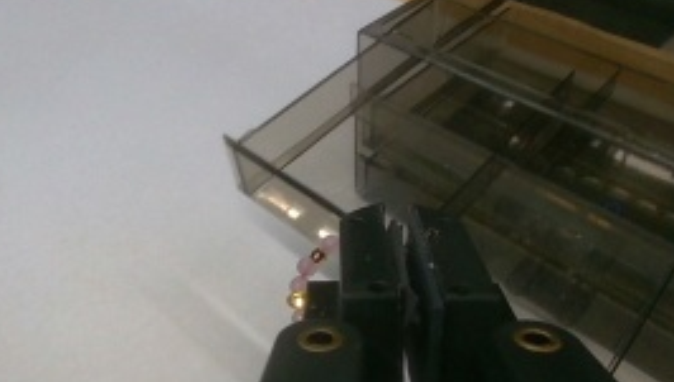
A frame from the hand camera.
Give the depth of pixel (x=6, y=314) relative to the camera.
265 millimeters
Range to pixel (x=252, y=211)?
311 millimeters
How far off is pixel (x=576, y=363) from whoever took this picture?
66 millimeters
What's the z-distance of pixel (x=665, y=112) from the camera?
295 millimeters
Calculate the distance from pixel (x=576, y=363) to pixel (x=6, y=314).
278 millimeters
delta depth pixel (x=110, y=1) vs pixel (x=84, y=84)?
90 millimeters
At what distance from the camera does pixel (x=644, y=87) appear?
298 millimeters
